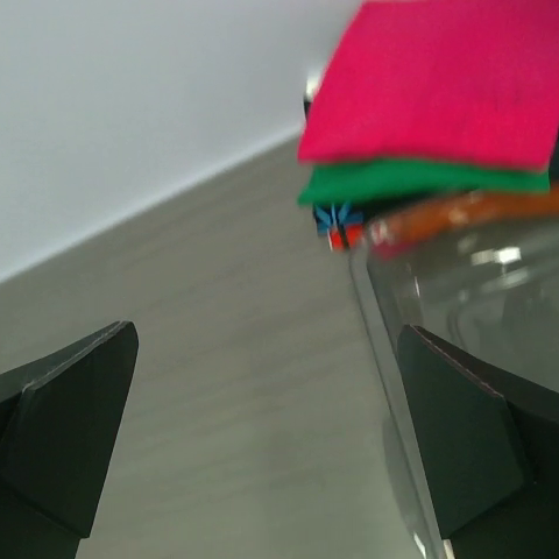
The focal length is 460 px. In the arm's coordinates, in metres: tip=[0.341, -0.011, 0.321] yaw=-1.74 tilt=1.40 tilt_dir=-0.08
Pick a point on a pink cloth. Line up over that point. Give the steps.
Pink cloth: pixel (453, 80)
Where the gripper would land: (430, 455)
Offset right in the picture ≈ 0.087 m
Offset up in the picture ≈ 0.271 m
Picture right, in the arm's axes = (cos(yaw), sin(yaw)) = (cos(-1.74), sin(-1.74)) = (-0.168, -0.986)
Picture up, in the arm's axes = (-sin(yaw), cos(yaw)) = (0.986, -0.168)
Move = offset right × picture right + offset up × picture up = 0.087 × (-0.168, -0.986) + 0.271 × (0.986, -0.168) = (0.253, -0.131) m
New position = tip + move = (0.341, -0.011) + (0.253, -0.131) = (0.594, -0.142) m
Distance to move = √(0.253² + (-0.131)²) = 0.285 m
Lined up before the move (within 0.02 m)? 0.285 ≥ 0.02, so no
